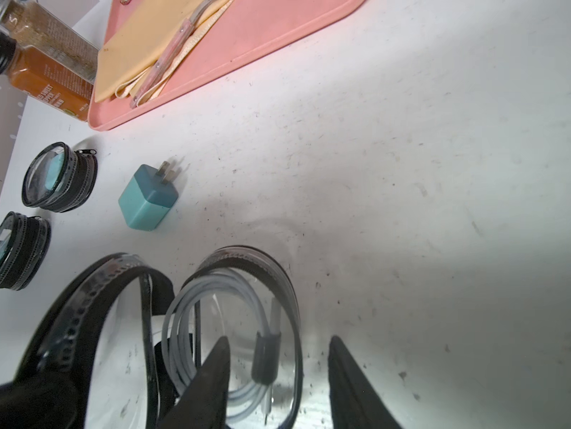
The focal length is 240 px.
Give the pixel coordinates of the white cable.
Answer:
[183,315]

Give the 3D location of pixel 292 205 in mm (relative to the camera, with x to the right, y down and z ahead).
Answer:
(5, -6, 176)

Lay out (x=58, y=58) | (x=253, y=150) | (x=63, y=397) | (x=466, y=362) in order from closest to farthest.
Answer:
(x=63, y=397) → (x=466, y=362) → (x=253, y=150) → (x=58, y=58)

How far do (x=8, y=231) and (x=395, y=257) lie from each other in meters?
0.480

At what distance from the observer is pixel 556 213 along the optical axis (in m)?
0.116

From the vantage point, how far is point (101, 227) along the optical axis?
0.913 feet

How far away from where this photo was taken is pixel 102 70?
31.8 cm

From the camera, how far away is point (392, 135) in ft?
0.512

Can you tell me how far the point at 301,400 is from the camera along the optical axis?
5.73 inches

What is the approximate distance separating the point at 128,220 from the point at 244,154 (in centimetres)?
12.2

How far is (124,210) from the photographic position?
22.1 cm

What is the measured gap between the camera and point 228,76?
23.6 cm

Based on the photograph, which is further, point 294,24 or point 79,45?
point 79,45

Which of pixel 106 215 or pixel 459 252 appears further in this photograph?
pixel 106 215

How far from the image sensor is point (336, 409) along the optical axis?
3.32 inches

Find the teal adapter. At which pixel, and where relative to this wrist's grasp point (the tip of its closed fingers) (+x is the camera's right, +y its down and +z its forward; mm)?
(148,202), offset (-120, -60, 113)

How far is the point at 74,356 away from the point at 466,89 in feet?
0.718

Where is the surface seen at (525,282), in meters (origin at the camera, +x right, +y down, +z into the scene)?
(0.112, 0.029, 0.116)

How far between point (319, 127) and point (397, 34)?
78 mm
